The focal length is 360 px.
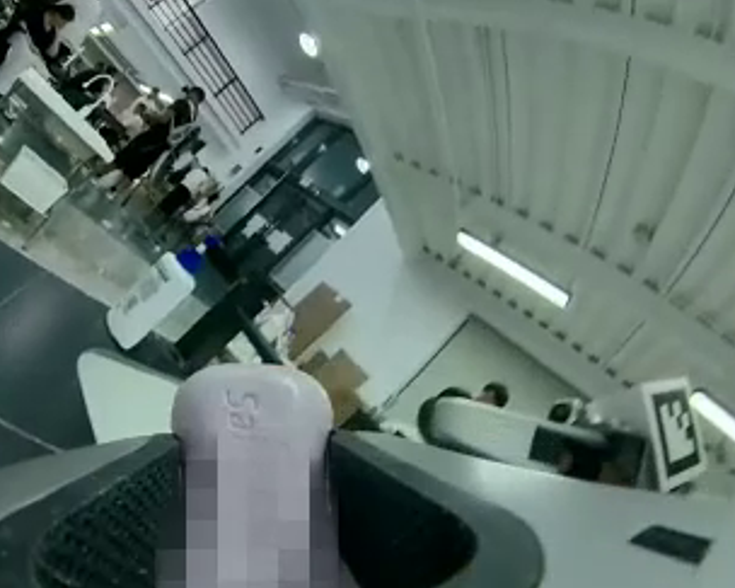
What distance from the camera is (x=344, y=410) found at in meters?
4.205

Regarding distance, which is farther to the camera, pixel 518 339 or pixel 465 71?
pixel 518 339

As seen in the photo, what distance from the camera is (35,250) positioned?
1563 millimetres

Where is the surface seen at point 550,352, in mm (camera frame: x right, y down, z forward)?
(2126, 681, 4321)

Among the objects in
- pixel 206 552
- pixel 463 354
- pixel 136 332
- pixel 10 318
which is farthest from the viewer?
pixel 463 354

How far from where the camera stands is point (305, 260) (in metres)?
5.223

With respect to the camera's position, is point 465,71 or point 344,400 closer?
point 465,71

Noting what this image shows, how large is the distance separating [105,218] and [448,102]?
278.9cm

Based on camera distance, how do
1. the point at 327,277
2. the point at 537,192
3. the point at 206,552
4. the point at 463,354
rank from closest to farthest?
1. the point at 206,552
2. the point at 537,192
3. the point at 463,354
4. the point at 327,277

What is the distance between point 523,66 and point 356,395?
3556 mm

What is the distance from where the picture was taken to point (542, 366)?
432.8 cm

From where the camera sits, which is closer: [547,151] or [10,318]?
[10,318]

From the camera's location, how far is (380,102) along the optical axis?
321.6 cm

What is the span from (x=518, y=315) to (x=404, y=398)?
1669mm

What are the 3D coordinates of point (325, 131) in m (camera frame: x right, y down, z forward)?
(-0.561, -2.503, 5.328)

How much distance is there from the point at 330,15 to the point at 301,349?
4004 millimetres

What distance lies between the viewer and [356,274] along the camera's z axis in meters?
5.364

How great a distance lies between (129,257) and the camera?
236.9cm

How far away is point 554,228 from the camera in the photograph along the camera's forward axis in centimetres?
301.2

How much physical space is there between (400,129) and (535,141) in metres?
1.372

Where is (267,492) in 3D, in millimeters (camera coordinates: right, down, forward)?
(-22, 51, 85)

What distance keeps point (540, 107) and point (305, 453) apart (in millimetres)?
2618

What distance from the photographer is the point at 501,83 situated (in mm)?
2189
